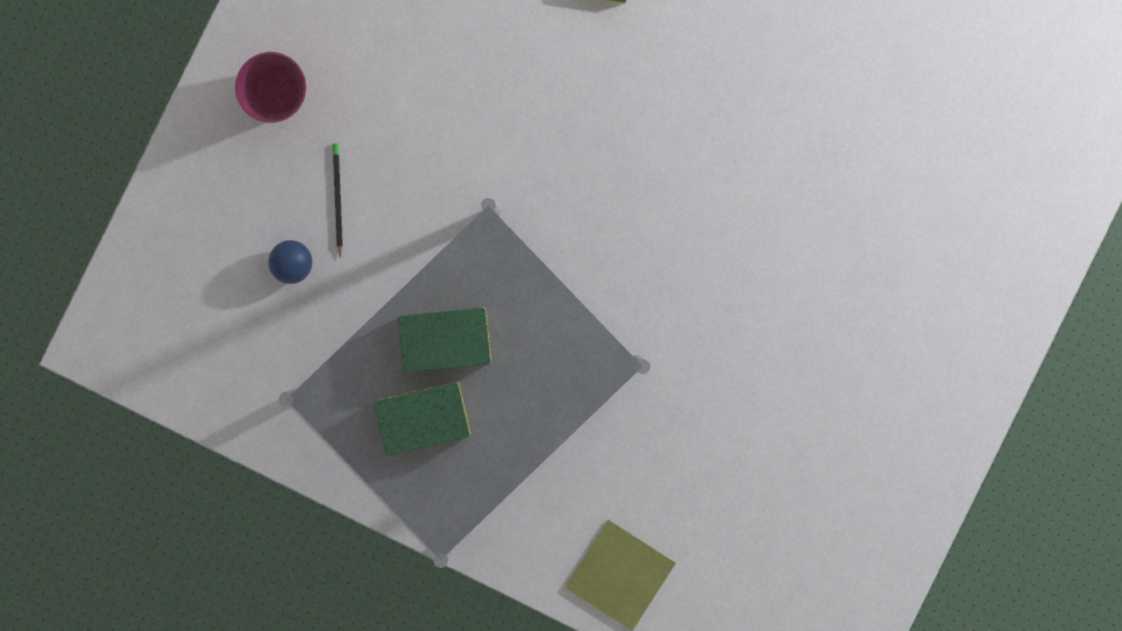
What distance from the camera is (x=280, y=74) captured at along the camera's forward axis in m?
3.84

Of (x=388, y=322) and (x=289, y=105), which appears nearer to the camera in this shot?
(x=388, y=322)

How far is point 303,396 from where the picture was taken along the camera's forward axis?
355.3 cm

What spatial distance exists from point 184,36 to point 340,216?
954 millimetres

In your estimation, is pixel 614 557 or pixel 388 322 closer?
pixel 388 322

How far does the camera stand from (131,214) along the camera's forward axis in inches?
151.26

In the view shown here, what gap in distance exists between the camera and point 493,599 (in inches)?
184.55

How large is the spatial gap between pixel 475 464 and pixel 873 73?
0.76 m

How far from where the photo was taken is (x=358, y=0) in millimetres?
3841

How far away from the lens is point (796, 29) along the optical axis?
384.1cm

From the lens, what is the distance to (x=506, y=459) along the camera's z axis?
11.658 ft

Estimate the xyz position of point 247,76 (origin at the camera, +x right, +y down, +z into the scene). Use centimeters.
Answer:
(-39.9, -30.4, 378.6)

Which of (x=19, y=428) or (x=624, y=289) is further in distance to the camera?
(x=19, y=428)

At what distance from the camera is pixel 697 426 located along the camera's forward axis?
384.3cm

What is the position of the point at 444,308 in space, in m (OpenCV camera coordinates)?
(-0.139, -0.008, 3.552)

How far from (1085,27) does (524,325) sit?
2.842 feet

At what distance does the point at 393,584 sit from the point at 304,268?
1.02 metres
